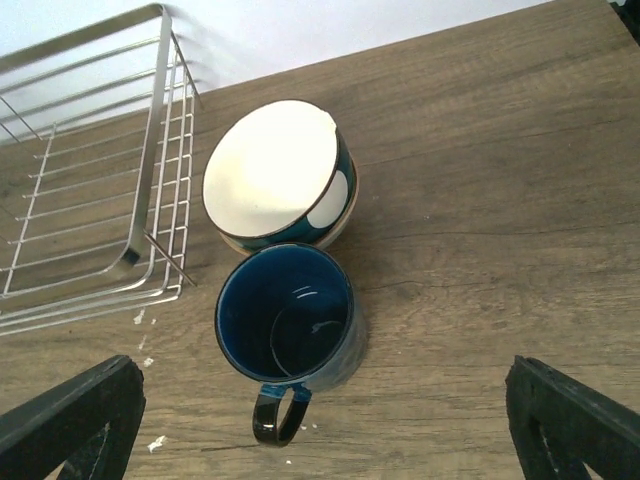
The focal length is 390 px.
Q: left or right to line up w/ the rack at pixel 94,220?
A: left
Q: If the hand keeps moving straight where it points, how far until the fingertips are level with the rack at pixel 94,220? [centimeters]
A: Approximately 32.9 cm.
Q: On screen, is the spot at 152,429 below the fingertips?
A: Yes.
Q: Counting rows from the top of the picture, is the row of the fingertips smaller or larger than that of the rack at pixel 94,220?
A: The row number is larger for the fingertips.
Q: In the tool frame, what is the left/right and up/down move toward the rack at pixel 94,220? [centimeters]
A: You'd move 25.7 cm to the left and 9.3 cm down.
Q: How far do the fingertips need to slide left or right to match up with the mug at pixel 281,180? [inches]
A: Approximately 1.2 in to the left.
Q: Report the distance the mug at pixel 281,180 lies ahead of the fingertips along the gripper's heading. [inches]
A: Something like 7.8 in.
